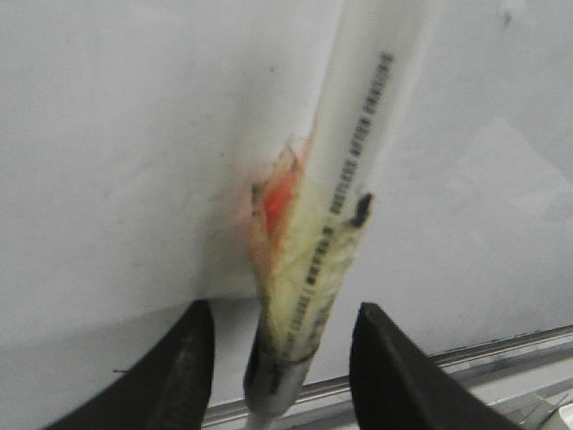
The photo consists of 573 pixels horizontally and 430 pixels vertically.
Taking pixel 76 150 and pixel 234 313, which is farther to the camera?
pixel 234 313

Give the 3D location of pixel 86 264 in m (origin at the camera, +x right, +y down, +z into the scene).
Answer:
(-0.041, 0.010, 0.097)

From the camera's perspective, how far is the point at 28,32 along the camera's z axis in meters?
0.070

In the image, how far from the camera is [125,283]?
0.342 ft

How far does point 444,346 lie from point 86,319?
155 mm

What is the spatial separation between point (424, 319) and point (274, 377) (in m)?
0.088

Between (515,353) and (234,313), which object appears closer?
(234,313)

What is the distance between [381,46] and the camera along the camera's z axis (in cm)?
7.8

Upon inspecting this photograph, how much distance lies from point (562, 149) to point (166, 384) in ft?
0.466

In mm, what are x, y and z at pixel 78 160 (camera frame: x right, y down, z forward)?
(-37, -10, 84)

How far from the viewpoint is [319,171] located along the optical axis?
8.9cm

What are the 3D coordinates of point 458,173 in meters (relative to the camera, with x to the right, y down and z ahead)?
(0.050, -0.012, 0.138)

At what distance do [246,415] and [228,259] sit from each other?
0.064 m

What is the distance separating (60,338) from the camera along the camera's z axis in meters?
0.105

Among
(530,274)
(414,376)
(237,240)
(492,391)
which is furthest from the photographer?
(492,391)

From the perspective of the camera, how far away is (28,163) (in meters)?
0.081

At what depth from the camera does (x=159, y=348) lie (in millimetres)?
88

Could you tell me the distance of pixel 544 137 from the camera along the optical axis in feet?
0.480

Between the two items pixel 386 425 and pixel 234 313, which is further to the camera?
pixel 234 313

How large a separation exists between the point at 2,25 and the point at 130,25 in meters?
0.018

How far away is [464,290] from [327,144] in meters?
0.122

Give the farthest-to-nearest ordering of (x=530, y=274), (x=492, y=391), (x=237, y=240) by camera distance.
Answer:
(x=492, y=391) > (x=530, y=274) > (x=237, y=240)

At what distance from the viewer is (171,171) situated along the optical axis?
0.093m
